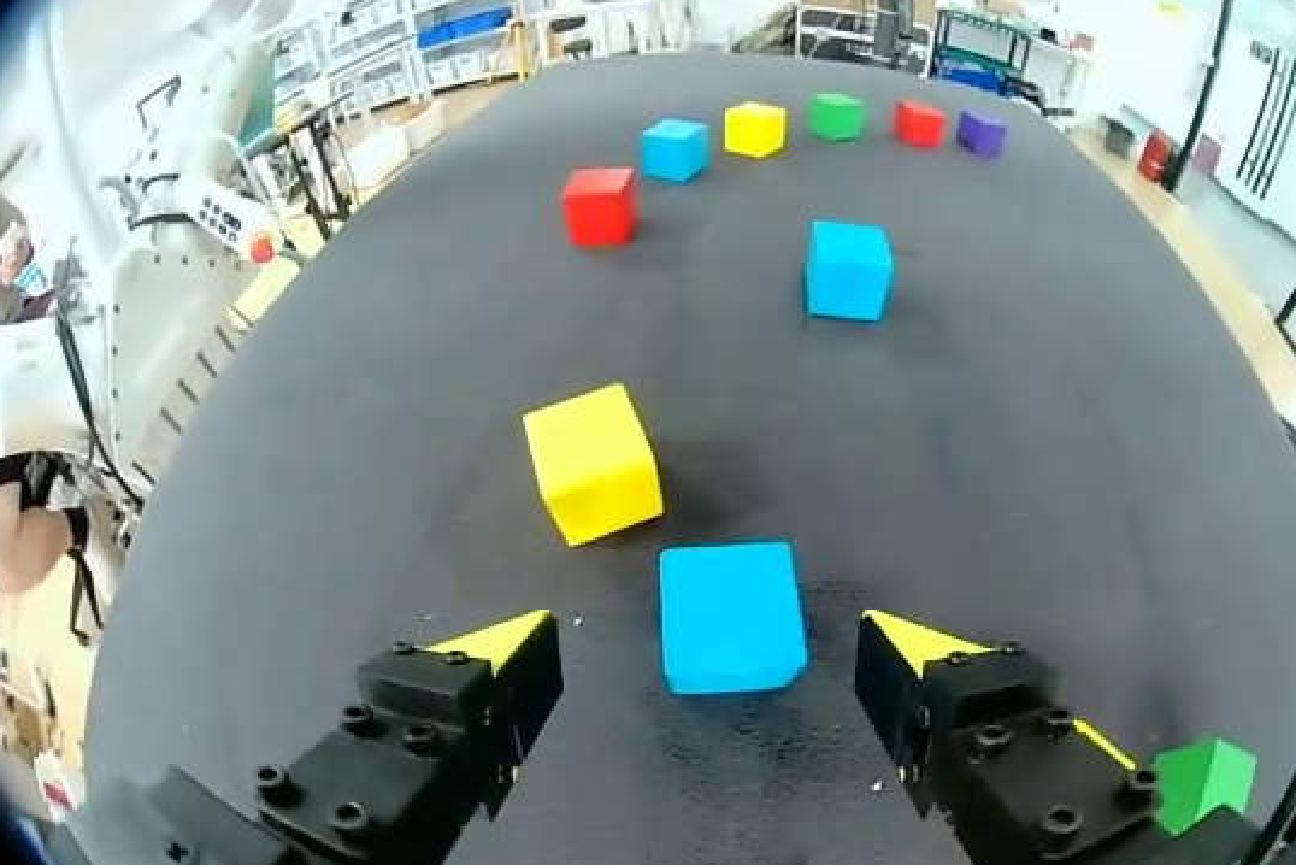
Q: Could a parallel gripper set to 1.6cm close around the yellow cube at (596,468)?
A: No
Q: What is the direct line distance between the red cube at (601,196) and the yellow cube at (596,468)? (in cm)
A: 15.4cm
